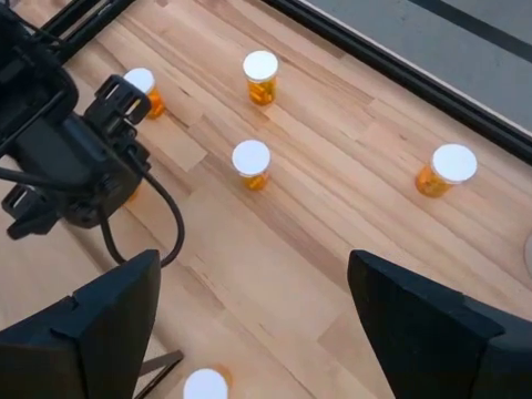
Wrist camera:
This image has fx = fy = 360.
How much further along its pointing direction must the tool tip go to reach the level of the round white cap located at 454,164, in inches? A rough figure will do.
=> 11 in
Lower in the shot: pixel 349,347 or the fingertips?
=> pixel 349,347
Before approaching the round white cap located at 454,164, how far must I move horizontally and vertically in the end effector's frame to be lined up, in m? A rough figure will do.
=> 0.24 m to the right, then 0.04 m down
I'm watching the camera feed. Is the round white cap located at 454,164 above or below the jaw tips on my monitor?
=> above
